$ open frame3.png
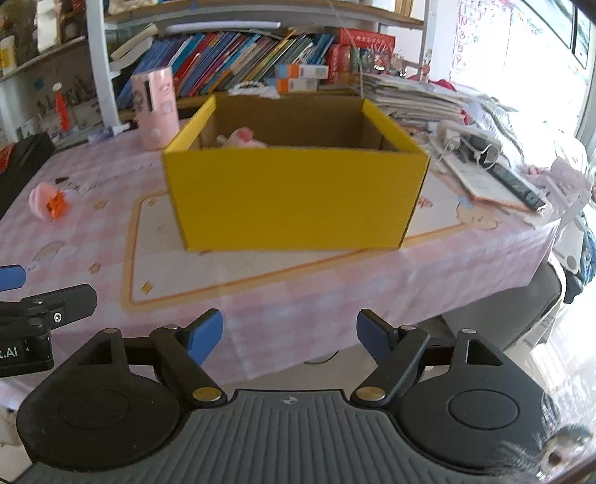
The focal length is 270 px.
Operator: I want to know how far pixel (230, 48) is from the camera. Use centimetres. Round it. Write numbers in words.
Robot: Sixty centimetres
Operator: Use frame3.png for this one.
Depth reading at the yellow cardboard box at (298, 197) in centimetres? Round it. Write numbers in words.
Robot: Twenty-four centimetres
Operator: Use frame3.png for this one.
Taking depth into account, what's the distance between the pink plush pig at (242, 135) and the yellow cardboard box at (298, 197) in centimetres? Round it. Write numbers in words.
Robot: Thirteen centimetres
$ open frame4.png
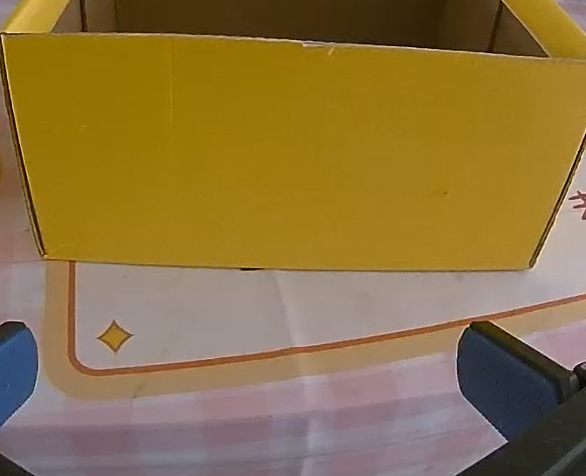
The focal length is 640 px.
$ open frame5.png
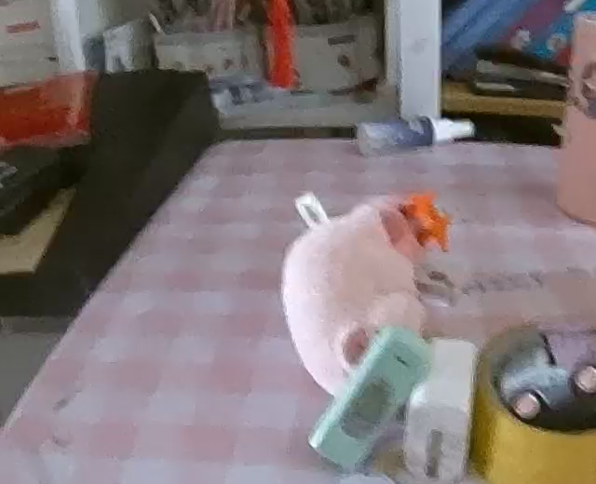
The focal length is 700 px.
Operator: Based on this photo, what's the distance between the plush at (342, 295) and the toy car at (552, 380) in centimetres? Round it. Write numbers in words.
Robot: Eleven centimetres
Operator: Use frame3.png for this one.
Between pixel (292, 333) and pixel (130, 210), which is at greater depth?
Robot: Pixel (130, 210)
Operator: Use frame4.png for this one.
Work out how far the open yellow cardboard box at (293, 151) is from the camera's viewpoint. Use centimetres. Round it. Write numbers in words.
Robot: Twenty-five centimetres
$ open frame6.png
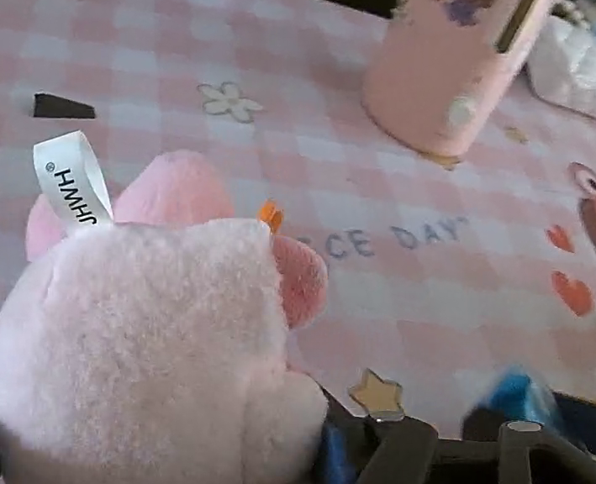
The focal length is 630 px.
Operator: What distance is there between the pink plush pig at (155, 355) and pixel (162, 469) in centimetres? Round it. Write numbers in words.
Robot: Two centimetres
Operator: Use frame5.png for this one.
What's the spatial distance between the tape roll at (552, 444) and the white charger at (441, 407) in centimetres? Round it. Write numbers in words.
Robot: Five centimetres
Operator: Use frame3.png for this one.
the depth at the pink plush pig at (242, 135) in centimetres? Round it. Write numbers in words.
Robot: Thirty-two centimetres
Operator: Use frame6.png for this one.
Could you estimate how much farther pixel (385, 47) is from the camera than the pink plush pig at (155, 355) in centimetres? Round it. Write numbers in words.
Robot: Twenty-seven centimetres
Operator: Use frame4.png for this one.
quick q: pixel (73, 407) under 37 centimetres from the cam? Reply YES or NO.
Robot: YES
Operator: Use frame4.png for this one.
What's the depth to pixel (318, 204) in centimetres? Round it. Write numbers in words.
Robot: Twenty-seven centimetres
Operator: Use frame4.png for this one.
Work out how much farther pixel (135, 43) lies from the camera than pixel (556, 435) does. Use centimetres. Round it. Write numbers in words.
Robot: Fourteen centimetres
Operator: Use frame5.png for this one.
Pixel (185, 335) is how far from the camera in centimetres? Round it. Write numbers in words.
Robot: Forty-one centimetres
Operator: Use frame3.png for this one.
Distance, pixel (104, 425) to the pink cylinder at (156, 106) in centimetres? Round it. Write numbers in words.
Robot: Fifty-three centimetres
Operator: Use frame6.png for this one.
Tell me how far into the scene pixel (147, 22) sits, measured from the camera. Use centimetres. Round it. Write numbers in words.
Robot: Thirty-eight centimetres
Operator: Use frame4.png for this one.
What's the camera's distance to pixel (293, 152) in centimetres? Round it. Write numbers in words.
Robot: Twenty-five centimetres
